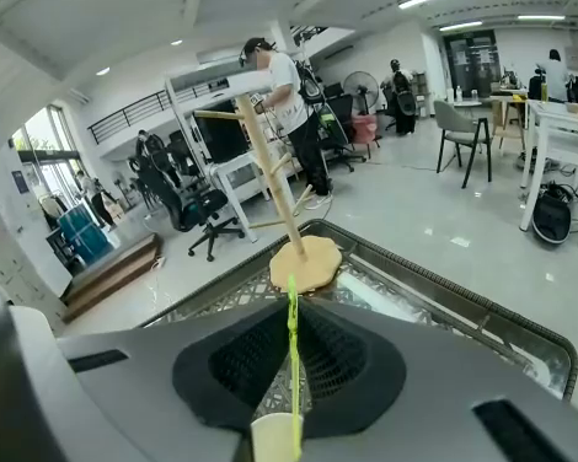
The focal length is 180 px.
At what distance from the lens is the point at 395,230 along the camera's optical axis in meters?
1.281

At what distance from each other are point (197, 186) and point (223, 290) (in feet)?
6.077

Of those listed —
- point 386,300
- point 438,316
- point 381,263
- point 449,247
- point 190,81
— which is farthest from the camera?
point 190,81

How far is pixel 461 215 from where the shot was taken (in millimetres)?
1107

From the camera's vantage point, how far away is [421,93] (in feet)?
10.875

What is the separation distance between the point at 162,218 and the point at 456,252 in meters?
3.737

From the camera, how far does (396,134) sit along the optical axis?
3.129 metres

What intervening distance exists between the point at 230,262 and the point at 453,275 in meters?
1.642

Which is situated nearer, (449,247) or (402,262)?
(402,262)

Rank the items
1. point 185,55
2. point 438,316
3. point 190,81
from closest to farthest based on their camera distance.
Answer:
1. point 438,316
2. point 190,81
3. point 185,55

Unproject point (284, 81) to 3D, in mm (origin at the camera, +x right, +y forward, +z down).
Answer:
(-43, 1143, -1121)

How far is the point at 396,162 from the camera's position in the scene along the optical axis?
2142mm

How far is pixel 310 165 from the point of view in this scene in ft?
5.511

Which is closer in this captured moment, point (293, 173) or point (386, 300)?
point (386, 300)

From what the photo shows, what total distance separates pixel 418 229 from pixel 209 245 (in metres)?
1.817

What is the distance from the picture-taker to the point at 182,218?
156.2cm

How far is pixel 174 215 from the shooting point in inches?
59.99

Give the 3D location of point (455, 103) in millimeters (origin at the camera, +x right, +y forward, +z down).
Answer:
(2009, 1437, -1477)

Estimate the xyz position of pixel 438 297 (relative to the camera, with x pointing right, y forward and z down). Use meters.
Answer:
(0.248, 0.256, 0.119)

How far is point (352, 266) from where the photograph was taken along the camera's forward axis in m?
0.379

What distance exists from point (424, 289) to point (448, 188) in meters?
1.754

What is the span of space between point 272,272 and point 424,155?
273.7cm

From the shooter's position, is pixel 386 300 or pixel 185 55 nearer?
pixel 386 300
